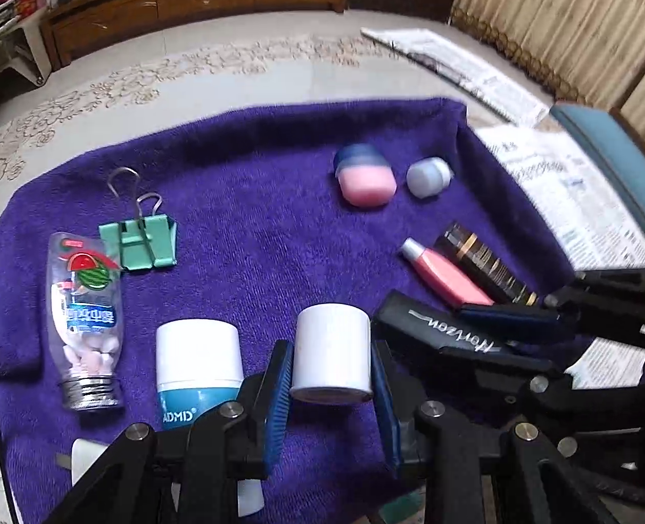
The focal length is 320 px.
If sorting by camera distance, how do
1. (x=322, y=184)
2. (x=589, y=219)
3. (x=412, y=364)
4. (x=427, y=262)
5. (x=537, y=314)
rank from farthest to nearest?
1. (x=589, y=219)
2. (x=322, y=184)
3. (x=427, y=262)
4. (x=412, y=364)
5. (x=537, y=314)

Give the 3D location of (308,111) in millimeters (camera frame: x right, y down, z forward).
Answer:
(-9, -98, 189)

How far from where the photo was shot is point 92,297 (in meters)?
0.111

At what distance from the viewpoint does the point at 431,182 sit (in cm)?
19.0

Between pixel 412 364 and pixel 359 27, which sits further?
pixel 359 27

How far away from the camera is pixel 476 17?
1761 millimetres

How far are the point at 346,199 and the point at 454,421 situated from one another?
0.142 m

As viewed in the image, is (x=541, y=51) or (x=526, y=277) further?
(x=541, y=51)

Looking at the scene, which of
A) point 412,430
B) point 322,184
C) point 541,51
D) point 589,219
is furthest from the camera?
point 541,51

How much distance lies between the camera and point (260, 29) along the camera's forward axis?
1.286m

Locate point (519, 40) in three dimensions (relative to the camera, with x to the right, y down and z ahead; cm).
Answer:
(145.0, -167.4, 156.8)

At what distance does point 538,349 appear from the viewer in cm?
13.4

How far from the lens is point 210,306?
0.482 feet

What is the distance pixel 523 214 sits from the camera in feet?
0.597

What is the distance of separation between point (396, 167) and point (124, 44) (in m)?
1.851

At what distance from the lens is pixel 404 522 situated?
10.8 centimetres

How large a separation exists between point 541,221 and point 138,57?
1658 millimetres

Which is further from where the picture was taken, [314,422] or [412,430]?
[314,422]

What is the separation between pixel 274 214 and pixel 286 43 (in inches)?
11.13

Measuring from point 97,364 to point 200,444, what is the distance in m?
0.077

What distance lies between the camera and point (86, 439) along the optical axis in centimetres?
10.1

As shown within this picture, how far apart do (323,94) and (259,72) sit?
74 millimetres

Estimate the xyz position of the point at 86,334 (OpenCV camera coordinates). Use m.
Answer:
(-0.099, 0.029, 0.103)
